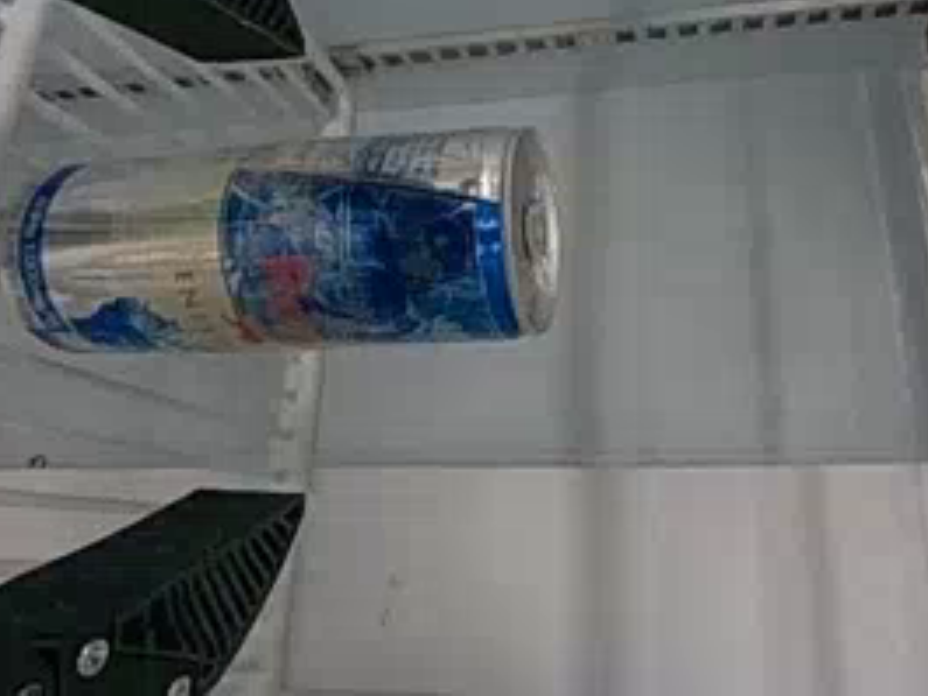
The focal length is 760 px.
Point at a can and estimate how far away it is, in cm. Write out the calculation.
Position in the image: (379, 239)
Endpoints: (274, 148), (285, 343)
Span in the image = √((285 − 274)² + (343 − 148)²) = 195 px
Actual span ≈ 4.7 cm
Distance = focal length × actual span / span in the image = 760 × 4.7 / 195 = 18.3 cm
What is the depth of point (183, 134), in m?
0.270
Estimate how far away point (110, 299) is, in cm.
18.2
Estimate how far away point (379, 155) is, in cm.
17.5
